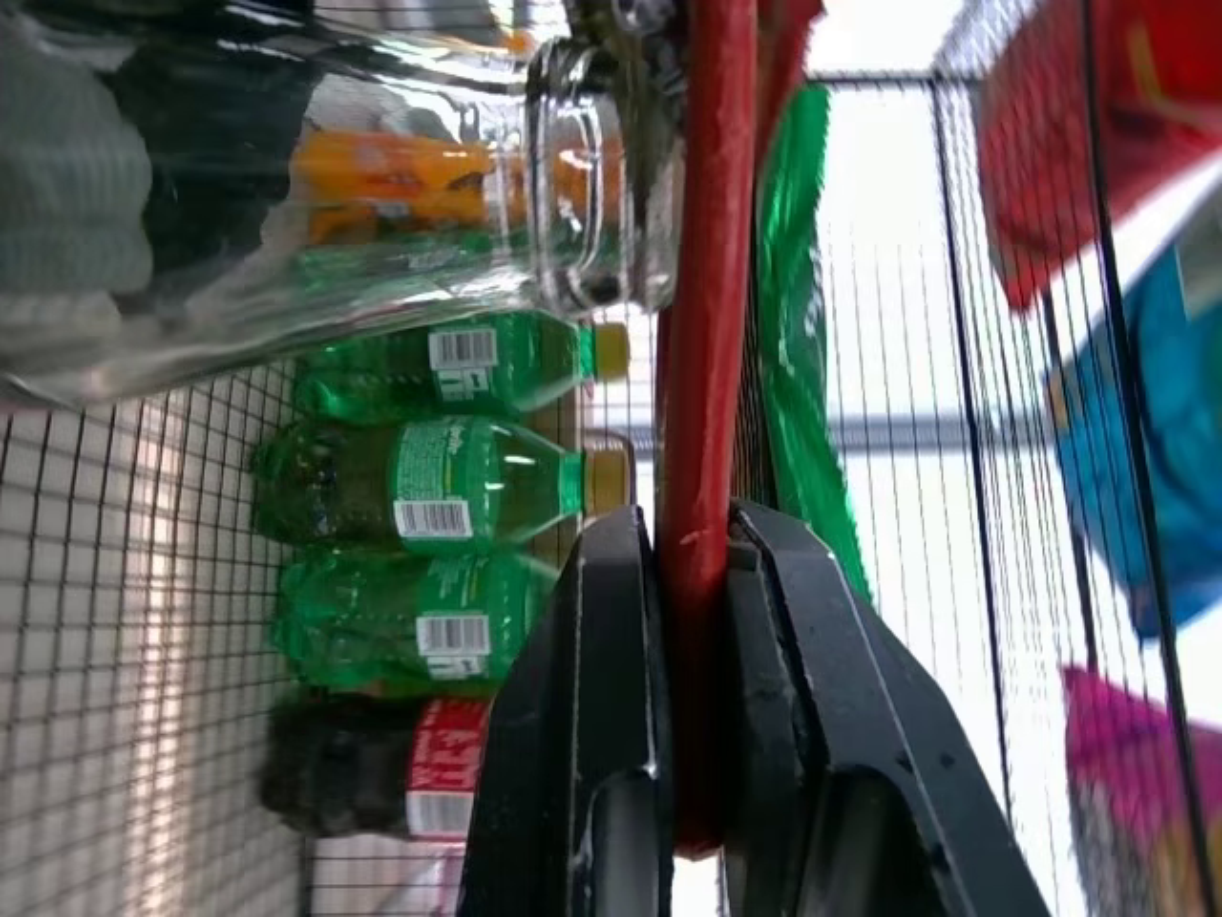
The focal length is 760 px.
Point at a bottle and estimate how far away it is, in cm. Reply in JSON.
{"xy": [447, 486], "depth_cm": 30.8}
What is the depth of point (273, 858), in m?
0.322
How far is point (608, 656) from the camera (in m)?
0.064
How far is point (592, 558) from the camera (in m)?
0.076
